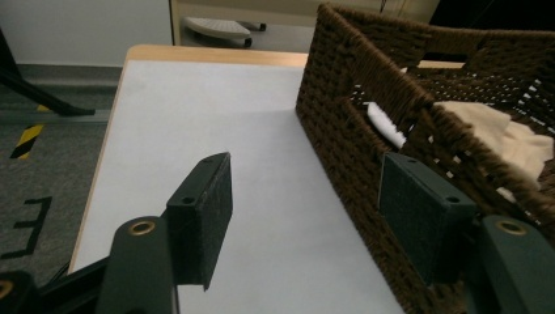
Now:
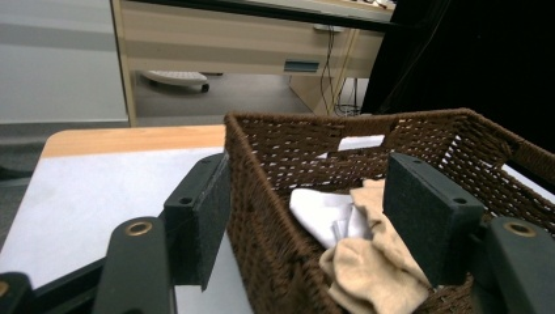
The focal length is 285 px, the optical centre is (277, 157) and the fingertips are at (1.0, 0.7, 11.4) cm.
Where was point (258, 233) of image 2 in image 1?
[355, 113]
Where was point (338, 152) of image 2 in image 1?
[418, 68]
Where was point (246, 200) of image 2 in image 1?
[343, 83]
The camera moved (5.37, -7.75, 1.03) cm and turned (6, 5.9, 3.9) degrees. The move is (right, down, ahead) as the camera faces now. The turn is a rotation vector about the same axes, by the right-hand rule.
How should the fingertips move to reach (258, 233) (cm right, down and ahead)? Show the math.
Match in image 1: (355, 113)
Lens distortion: small
Without the rotation = (355, 113) rotated by (-6, -5.9, -3.9) degrees = (321, 140)
Parallax in y = 140 - 233 = -93 px
Pixels from centre = 140 - 157 = -17 px
Depth = (focal length * move down - pixels from centre * move ahead) / parallax = (285 * (-7.75) - (-17) * 1.03) / (-93) = (-2208.75 - (-17.51)) / (-93) = -2191.24 / (-93) = 23.6 cm
Right of the camera = (x - centre x) * depth / focal length = (258 - 277) * 23.6 / 285 = -1.6 cm
Down from the camera = (y - centre y) * depth / focal length = (233 - 157) * 23.6 / 285 = 6.3 cm
From the fingertips = (right, down, depth) - fingertips = (-1.6, 6.3, 23.6) - (1.0, 0.7, 11.4) = (-2.6, 5.6, 12.2) cm
Between the fingers? no
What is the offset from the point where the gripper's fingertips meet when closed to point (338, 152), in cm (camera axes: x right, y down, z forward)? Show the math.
Match in image 1: (418, 68)
Lens distortion: small
Without the rotation = (418, 68) rotated by (-6, -5.9, -3.9) degrees = (375, 95)
Parallax in y = 95 - 152 = -57 px
Pixels from centre = 95 - 157 = -62 px
Depth = (focal length * move down - pixels from centre * move ahead) / parallax = (285 * (-7.75) - (-62) * 1.03) / (-57) = (-2208.75 - (-63.86)) / (-57) = -2144.89 / (-57) = 37.6 cm
Right of the camera = (x - centre x) * depth / focal length = (338 - 277) * 37.6 / 285 = 8.0 cm
Down from the camera = (y - centre y) * depth / focal length = (152 - 157) * 37.6 / 285 = -0.7 cm
From the fingertips = (right, down, depth) - fingertips = (8.0, -0.7, 37.6) - (1.0, 0.7, 11.4) = (7.0, -1.4, 26.2) cm
Between the fingers? no
